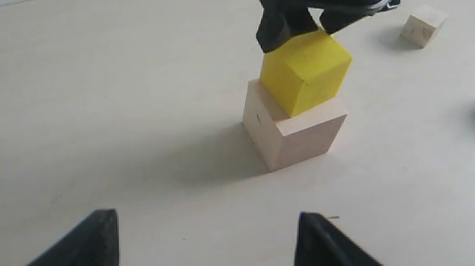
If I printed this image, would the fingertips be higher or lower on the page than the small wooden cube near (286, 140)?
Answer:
In the image, the fingertips appear lower than the small wooden cube near (286, 140).
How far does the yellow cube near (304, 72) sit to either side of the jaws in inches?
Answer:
For the yellow cube near (304, 72): 3.5 inches right.
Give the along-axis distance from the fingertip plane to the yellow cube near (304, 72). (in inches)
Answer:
10.9 inches.
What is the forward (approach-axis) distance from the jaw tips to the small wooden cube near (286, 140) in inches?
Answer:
Close to 11.5 inches.
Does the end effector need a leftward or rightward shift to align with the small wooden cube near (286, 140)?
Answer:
The small wooden cube near (286, 140)? right.
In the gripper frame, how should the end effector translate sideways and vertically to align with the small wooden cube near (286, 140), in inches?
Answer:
You'd move 3.1 inches right and 3.3 inches down.
